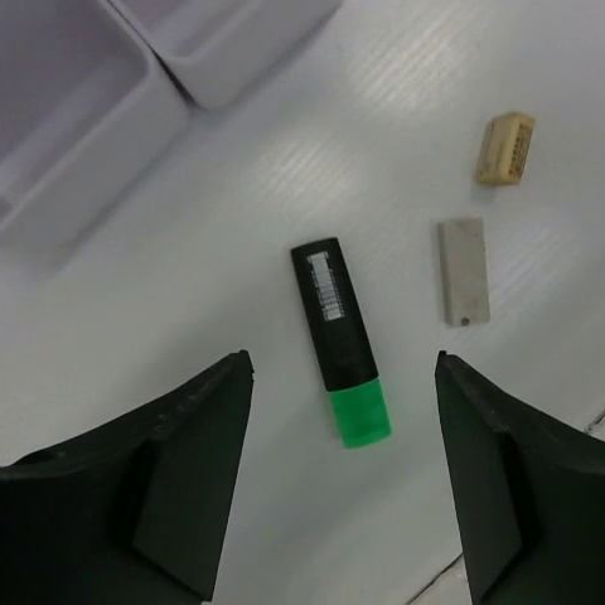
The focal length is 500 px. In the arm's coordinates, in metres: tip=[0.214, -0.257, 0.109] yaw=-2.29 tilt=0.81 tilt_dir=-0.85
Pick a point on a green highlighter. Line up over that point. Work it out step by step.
Green highlighter: at (340, 347)
Where the gripper would land: (324, 329)
Gap right in the image ~ 0.008 m
Gap up in the image ~ -0.009 m
Image right, in the arm's axes = (cos(yaw), sin(yaw)) = (cos(-2.29), sin(-2.29)) = (-0.659, -0.752)
Image up, in the arm's axes = (-sin(yaw), cos(yaw)) = (0.752, -0.659)
Move = gap right * image right + gap up * image up = 0.008 * (-0.659, -0.752) + (-0.009) * (0.752, -0.659) = (-0.012, 0.000) m
Goal = tip + move = (0.214, -0.257) + (-0.012, 0.000) = (0.202, -0.257) m
Length of the move = sqrt((-0.012)**2 + 0.000**2) = 0.012 m
Lined up before the move (within 0.02 m)? 0.012 < 0.02, so yes
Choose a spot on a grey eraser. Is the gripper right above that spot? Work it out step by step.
Grey eraser: at (464, 271)
Where the gripper would land: (324, 329)
Gap right in the image ~ 0.072 m
Gap up in the image ~ 0.027 m
Image right, in the arm's axes = (cos(yaw), sin(yaw)) = (cos(-2.29), sin(-2.29)) = (-0.659, -0.752)
Image up, in the arm's axes = (-sin(yaw), cos(yaw)) = (0.752, -0.659)
Move = gap right * image right + gap up * image up = 0.072 * (-0.659, -0.752) + 0.027 * (0.752, -0.659) = (-0.027, -0.072) m
Goal = tip + move = (0.214, -0.257) + (-0.027, -0.072) = (0.187, -0.329) m
Length of the move = sqrt((-0.027)**2 + (-0.072)**2) = 0.077 m
Lined up (within 0.02 m)? 0.077 >= 0.02, so no
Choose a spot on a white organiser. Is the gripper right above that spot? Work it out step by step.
White organiser: at (82, 177)
Where the gripper would land: (324, 329)
Gap right in the image ~ -0.090 m
Gap up in the image ~ 0.063 m
Image right, in the arm's axes = (cos(yaw), sin(yaw)) = (cos(-2.29), sin(-2.29)) = (-0.659, -0.752)
Image up, in the arm's axes = (-sin(yaw), cos(yaw)) = (0.752, -0.659)
Move = gap right * image right + gap up * image up = -0.090 * (-0.659, -0.752) + 0.063 * (0.752, -0.659) = (0.107, 0.026) m
Goal = tip + move = (0.214, -0.257) + (0.107, 0.026) = (0.321, -0.231) m
Length of the move = sqrt(0.107**2 + 0.026**2) = 0.110 m
Lined up (within 0.02 m)? 0.110 >= 0.02, so no
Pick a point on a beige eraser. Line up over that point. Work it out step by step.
Beige eraser: at (507, 149)
Where the gripper would land: (324, 329)
Gap right in the image ~ 0.087 m
Gap up in the image ~ 0.084 m
Image right, in the arm's axes = (cos(yaw), sin(yaw)) = (cos(-2.29), sin(-2.29)) = (-0.659, -0.752)
Image up, in the arm's axes = (-sin(yaw), cos(yaw)) = (0.752, -0.659)
Move = gap right * image right + gap up * image up = 0.087 * (-0.659, -0.752) + 0.084 * (0.752, -0.659) = (0.006, -0.121) m
Goal = tip + move = (0.214, -0.257) + (0.006, -0.121) = (0.220, -0.378) m
Length of the move = sqrt(0.006**2 + (-0.121)**2) = 0.121 m
Lined up before the move (within 0.02 m)? 0.121 >= 0.02, so no
